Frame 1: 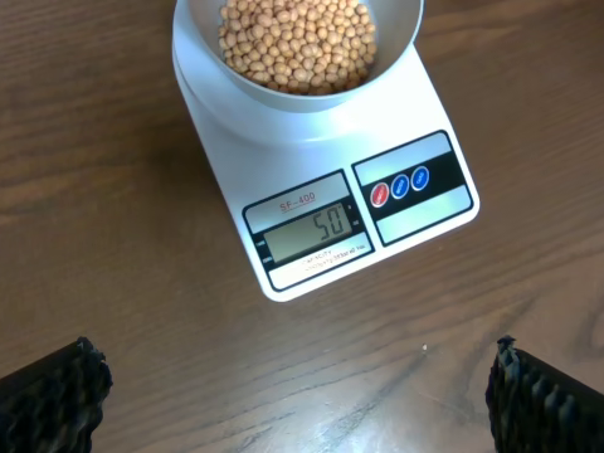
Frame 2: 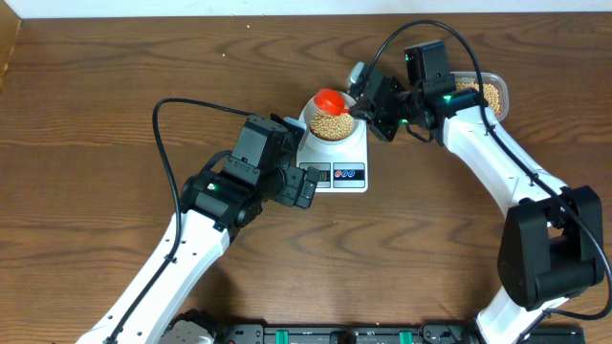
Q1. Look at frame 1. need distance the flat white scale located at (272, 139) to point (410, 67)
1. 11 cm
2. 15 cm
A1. 1.

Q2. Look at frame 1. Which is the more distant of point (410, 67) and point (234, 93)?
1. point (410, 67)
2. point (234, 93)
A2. 1.

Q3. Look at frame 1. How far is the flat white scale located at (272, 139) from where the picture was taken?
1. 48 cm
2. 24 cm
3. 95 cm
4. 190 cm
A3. 2.

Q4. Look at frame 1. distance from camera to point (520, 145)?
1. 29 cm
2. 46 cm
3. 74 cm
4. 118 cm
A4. 1.

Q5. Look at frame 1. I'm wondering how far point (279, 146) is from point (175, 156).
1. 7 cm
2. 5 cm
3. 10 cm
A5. 1.

